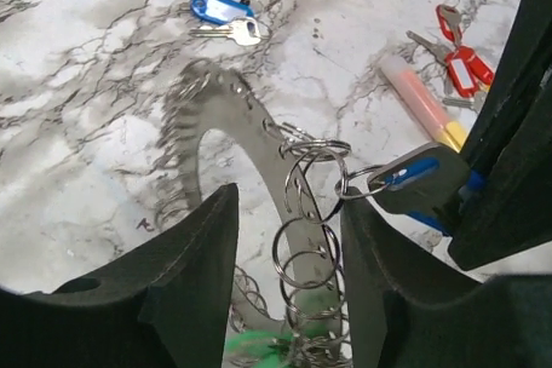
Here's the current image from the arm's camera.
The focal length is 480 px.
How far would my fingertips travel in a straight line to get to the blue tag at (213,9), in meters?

0.245

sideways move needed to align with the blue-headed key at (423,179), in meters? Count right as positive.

0.035

